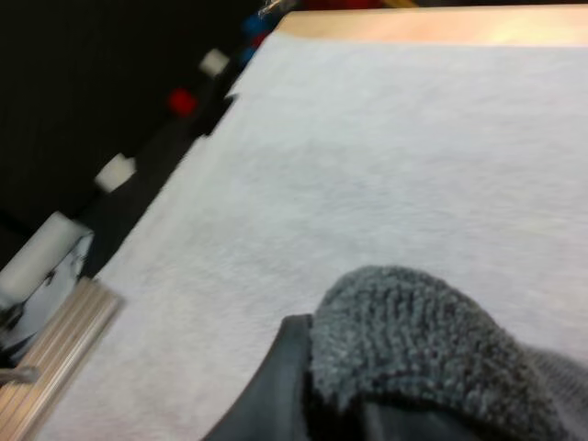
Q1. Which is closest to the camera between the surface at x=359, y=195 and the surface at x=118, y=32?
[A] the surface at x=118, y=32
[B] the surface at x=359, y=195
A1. [B] the surface at x=359, y=195

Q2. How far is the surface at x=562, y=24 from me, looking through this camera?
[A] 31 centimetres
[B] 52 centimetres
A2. [B] 52 centimetres

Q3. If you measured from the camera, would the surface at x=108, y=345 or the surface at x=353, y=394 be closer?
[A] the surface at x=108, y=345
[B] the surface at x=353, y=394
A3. [B] the surface at x=353, y=394

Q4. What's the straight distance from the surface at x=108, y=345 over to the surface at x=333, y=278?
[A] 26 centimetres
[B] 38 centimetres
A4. [A] 26 centimetres

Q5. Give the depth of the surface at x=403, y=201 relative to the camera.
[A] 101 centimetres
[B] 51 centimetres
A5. [B] 51 centimetres

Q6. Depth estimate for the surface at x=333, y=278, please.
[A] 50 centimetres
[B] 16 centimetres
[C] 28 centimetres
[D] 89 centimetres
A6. [A] 50 centimetres

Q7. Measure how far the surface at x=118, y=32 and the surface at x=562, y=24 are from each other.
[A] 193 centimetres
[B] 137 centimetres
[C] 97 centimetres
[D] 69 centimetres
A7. [D] 69 centimetres

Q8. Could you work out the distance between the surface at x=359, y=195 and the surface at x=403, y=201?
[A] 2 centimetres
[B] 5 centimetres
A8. [B] 5 centimetres

